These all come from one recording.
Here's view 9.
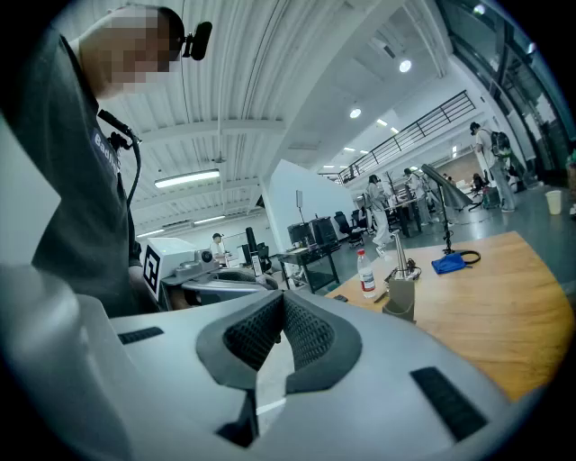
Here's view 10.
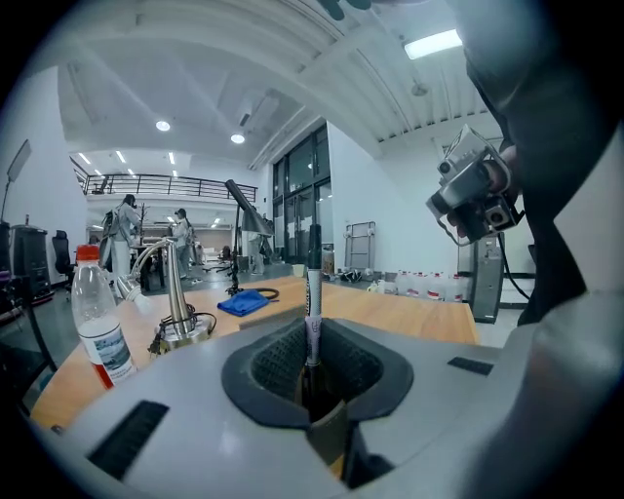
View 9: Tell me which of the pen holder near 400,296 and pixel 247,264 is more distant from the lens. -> Pixel 247,264.
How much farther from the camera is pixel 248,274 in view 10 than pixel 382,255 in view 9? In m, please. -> 2.71m.
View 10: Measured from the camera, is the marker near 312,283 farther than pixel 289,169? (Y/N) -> N.
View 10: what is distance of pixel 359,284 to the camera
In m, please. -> Approx. 2.40m.
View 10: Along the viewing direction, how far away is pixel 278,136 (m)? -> Approx. 4.19m.
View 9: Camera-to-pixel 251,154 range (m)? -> Approx. 2.55m.
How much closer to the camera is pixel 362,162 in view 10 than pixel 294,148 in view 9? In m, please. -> 0.96m.
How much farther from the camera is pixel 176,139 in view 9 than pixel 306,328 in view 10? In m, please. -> 1.21m.
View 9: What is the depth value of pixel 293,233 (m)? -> Approx. 3.45m.
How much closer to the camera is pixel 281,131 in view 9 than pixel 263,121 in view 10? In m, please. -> 1.73m.
